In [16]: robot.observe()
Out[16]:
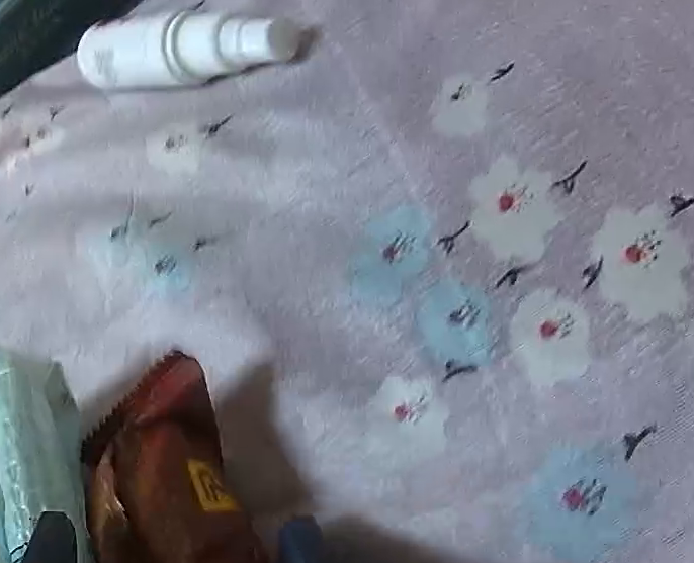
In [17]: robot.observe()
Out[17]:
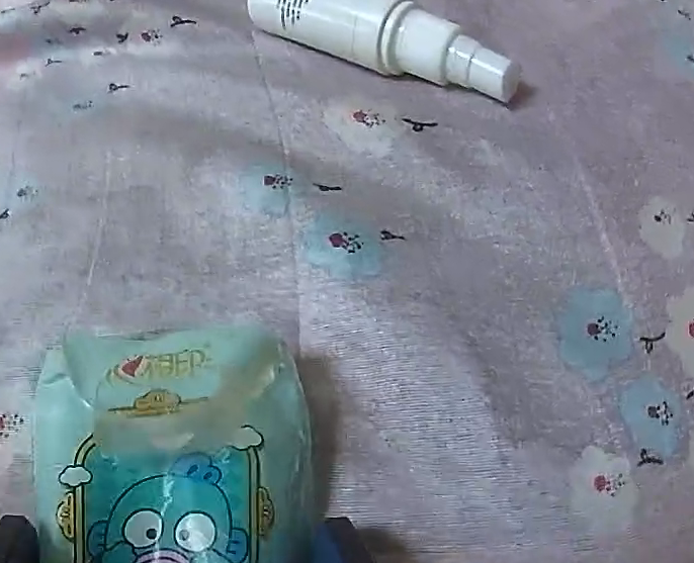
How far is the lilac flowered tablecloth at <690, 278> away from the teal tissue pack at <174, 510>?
146 mm

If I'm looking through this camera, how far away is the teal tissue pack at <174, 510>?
104 mm

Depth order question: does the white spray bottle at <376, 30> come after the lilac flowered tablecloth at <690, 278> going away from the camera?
yes

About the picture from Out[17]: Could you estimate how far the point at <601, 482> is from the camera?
126 mm

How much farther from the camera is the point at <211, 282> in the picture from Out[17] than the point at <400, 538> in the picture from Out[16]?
44 mm

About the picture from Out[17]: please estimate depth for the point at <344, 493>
127 mm

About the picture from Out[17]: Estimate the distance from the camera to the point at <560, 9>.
232 mm

